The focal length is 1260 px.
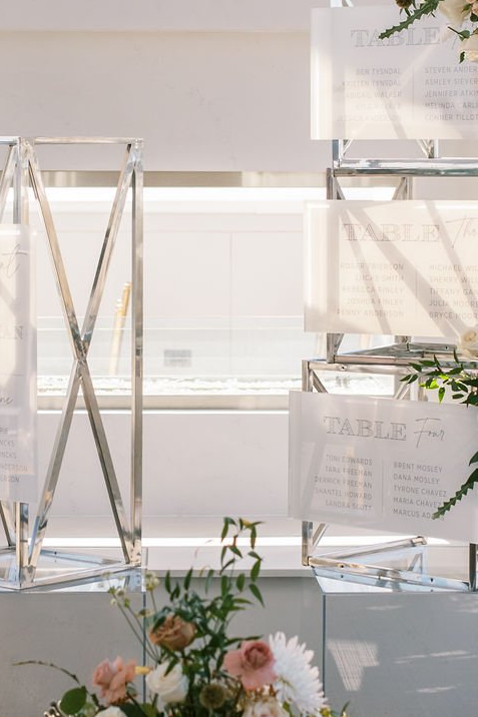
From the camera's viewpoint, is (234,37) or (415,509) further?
(234,37)

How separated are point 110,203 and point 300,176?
68 centimetres

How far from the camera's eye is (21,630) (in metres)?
3.24

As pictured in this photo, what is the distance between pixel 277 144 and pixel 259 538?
137 cm

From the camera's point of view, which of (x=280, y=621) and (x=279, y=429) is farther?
(x=279, y=429)

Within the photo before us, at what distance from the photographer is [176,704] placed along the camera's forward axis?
82.7 inches

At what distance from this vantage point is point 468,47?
3083mm

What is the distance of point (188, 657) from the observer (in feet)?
6.92

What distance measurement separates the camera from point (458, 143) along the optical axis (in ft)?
10.9

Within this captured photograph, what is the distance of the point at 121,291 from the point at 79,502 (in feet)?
2.55

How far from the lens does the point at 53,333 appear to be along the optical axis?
430 cm

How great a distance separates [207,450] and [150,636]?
2.42 meters

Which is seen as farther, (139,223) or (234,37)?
(234,37)

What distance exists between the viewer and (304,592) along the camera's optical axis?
3.57 metres

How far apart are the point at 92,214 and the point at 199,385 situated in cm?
72

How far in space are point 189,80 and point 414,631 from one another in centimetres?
210

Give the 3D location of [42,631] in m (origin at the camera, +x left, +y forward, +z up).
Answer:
(0.51, 3.24, -0.71)

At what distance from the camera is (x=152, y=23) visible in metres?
4.31

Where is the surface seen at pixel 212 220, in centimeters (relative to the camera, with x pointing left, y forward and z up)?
(10, 456, 50)

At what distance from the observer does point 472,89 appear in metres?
3.16

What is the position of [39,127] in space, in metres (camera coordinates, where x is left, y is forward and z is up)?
(0.70, 4.38, 0.81)
